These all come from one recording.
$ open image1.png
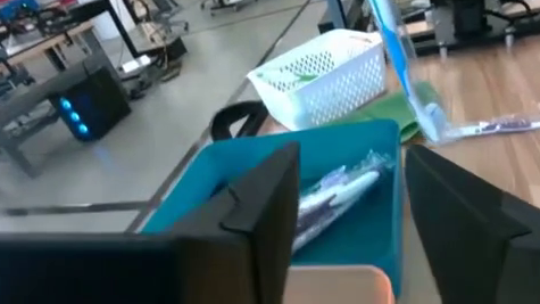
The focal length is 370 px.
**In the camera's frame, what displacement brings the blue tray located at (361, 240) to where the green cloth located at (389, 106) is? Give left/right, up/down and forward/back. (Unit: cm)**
Right: 6.0 centimeters, up: 12.9 centimeters, forward: 17.6 centimeters

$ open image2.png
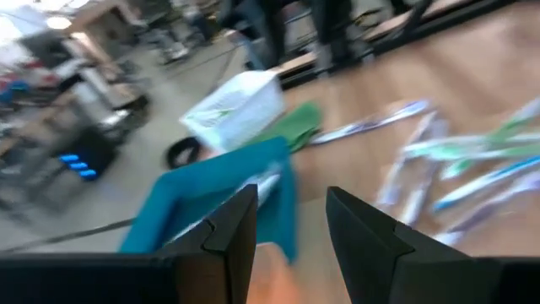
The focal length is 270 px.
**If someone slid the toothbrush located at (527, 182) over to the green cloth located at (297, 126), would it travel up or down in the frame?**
Up

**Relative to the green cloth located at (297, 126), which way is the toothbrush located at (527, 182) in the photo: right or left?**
Right

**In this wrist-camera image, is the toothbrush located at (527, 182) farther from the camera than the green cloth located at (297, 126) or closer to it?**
Closer

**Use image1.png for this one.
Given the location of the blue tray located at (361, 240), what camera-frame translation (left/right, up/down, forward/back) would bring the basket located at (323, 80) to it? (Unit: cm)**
Right: 3.6 centimeters, down: 16.6 centimeters, back: 15.9 centimeters

